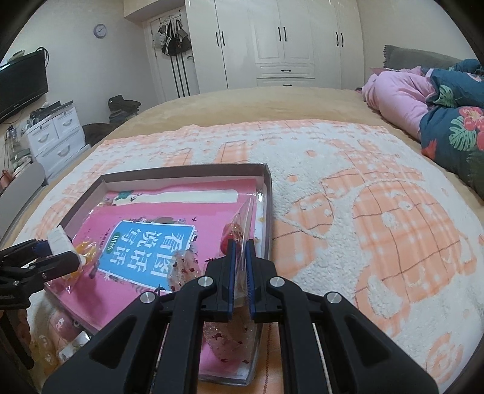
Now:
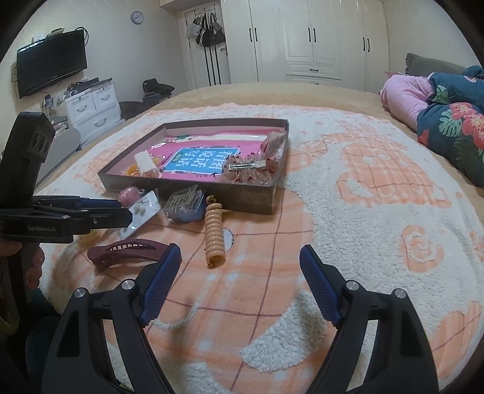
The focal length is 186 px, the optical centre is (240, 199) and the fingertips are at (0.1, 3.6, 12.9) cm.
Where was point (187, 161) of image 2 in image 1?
[123, 256]
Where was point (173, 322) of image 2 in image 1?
out of view
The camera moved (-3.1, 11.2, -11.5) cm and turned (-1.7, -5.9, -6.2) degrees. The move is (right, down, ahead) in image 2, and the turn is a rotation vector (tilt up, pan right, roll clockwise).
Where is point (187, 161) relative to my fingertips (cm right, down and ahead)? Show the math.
Match in image 1: (123, 256)
Lens distortion: too large to triangulate
Depth by eye ≈ 31.0 cm
Right of the camera ≈ -9.2 cm
Down from the camera ≈ -6.5 cm
Offset = (right, down, depth) − fingertips = (-9.2, -6.5, 31.0) − (0.1, 3.6, 12.9) = (-9.3, -10.1, 18.1) cm
Between the fingers? no
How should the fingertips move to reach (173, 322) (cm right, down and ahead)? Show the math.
Match in image 1: out of view, so can't triangulate
Depth by eye ≈ 11.3 cm
Right of the camera ≈ -5.1 cm
Down from the camera ≈ 9.5 cm
Offset = (right, down, depth) − fingertips = (-5.1, 9.5, 11.3) − (0.1, 3.6, 12.9) = (-5.2, 5.9, -1.6) cm
Between the fingers? no
